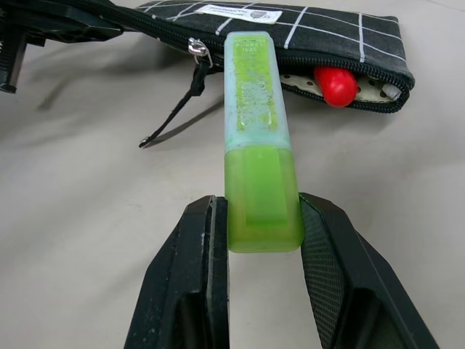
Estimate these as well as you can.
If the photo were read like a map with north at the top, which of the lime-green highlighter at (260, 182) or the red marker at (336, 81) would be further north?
The red marker
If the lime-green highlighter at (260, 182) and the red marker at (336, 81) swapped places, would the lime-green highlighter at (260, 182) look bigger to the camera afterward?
No
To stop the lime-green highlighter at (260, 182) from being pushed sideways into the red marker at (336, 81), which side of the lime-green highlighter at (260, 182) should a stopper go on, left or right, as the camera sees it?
Right
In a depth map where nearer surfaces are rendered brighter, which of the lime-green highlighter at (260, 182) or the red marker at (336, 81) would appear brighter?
The lime-green highlighter
